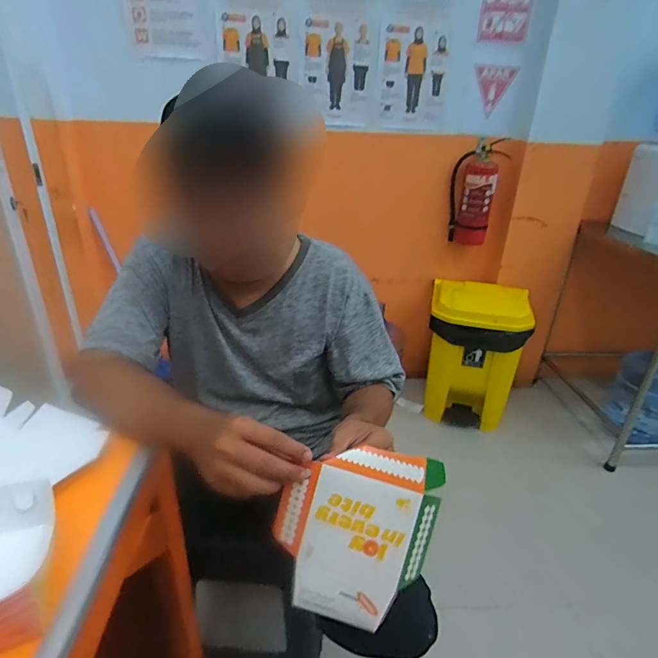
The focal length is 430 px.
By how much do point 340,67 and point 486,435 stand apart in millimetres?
1554

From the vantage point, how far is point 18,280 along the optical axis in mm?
1475

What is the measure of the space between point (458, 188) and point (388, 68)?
50.9 centimetres

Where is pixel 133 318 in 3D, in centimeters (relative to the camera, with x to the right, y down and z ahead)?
(-29.6, -1.6, 65.1)

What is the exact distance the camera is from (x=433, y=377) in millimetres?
1803

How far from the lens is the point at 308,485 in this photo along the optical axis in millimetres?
452

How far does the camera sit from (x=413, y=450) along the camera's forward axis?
1898 millimetres

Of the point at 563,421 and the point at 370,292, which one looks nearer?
the point at 370,292

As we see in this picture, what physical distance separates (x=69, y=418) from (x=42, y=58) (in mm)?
1446

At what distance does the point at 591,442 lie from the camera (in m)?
1.721

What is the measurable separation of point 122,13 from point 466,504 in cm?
231.5

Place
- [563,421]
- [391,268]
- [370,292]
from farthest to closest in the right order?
[391,268] > [563,421] > [370,292]

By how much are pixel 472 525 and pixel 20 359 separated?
1.933m

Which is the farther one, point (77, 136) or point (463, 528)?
point (463, 528)

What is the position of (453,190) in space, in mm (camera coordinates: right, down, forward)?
(499, -556, 1727)

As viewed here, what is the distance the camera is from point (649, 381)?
1.639 metres

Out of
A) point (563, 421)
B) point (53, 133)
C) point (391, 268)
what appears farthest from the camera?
point (391, 268)

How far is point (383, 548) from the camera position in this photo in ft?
1.441

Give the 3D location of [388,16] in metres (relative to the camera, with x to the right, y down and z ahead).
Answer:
(0.205, -1.079, 1.485)

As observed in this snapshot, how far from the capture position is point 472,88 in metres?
1.661

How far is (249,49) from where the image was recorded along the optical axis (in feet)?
5.035

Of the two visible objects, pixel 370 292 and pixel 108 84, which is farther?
pixel 108 84

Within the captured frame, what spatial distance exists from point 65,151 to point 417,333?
1.637 meters
